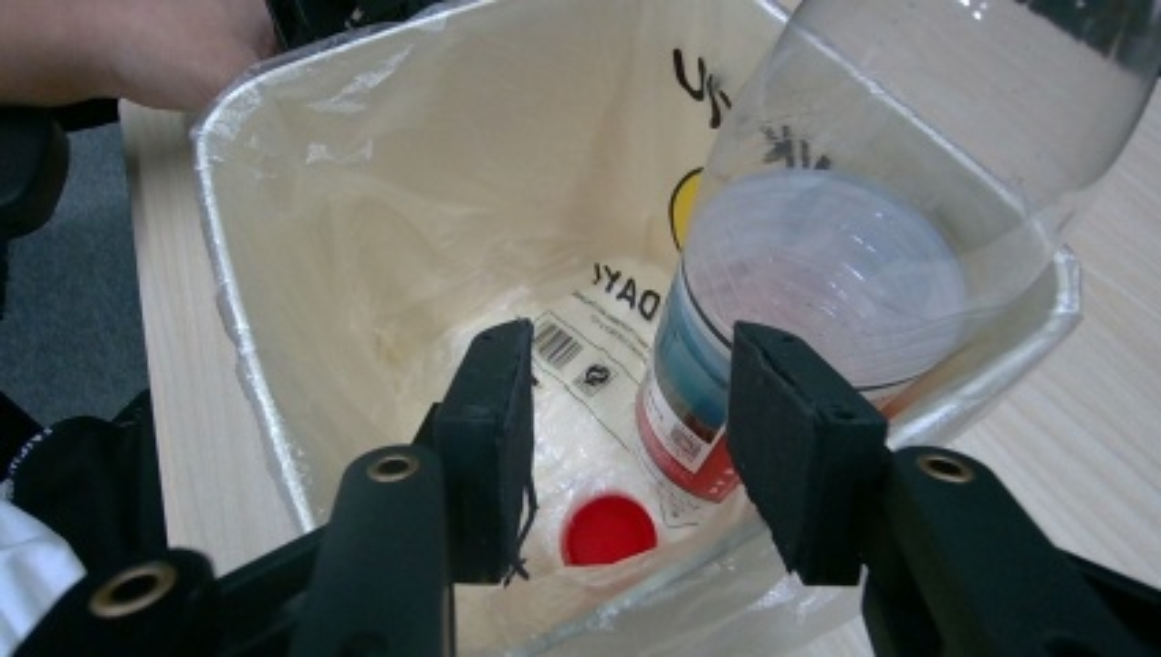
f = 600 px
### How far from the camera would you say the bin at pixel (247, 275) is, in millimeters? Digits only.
127

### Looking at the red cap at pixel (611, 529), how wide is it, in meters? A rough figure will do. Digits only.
0.03

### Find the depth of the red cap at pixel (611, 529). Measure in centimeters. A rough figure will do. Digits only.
22

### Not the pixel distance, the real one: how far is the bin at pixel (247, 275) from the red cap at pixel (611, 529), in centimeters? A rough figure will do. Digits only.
15

